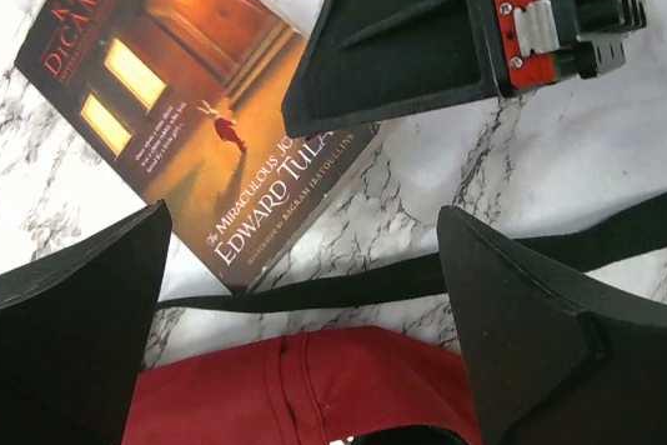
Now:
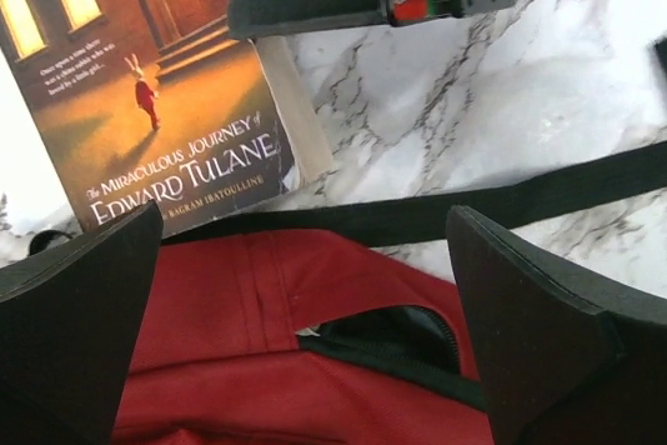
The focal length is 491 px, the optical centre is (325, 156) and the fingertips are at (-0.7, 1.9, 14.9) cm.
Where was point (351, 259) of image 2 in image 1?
[378, 364]
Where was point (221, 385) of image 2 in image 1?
out of view
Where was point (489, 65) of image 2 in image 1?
[525, 127]
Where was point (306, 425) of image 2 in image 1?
out of view
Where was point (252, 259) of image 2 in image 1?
[282, 368]
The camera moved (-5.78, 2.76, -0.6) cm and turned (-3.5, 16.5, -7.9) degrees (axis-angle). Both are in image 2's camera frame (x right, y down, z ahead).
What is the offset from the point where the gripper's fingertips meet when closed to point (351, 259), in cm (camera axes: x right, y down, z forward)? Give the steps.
Match in image 1: (378, 364)
Lens distortion: small
Without the rotation = (378, 364) rotated by (3.5, -16.5, 7.9) degrees = (209, 328)
Disparity in x = 209 - 351 = -142 px
Pixels from centre = 209 - 325 = -116 px
Depth = (focal length * move right - pixels from centre * move ahead) / disparity = (491 * (-5.78) - (-116) * (-0.6)) / (-142) = (-2837.98 - 69.6) / (-142) = -2907.58 / (-142) = 20.5 cm
Right of the camera = (x - centre x) * depth / focal length = (351 - 325) * 20.5 / 491 = 1.1 cm
Down from the camera = (y - centre y) * depth / focal length = (259 - 156) * 20.5 / 491 = 4.3 cm
Offset = (right, down, depth) - fingertips = (1.1, 4.3, 20.5) - (-0.7, 1.9, 14.9) = (1.8, 2.4, 5.6) cm
Between the fingers? no
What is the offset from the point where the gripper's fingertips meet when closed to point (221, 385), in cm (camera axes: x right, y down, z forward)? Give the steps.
Match in image 1: out of view, so can't triangulate
Estimated depth ~ 19.4 cm
Right of the camera = (x - centre x) * depth / focal length = (221 - 325) * 19.4 / 491 = -4.1 cm
Down from the camera = (y - centre y) * depth / focal length = (385 - 156) * 19.4 / 491 = 9.0 cm
Offset = (right, down, depth) - fingertips = (-4.1, 9.0, 19.4) - (-0.7, 1.9, 14.9) = (-3.4, 7.1, 4.5) cm
Between the fingers? no
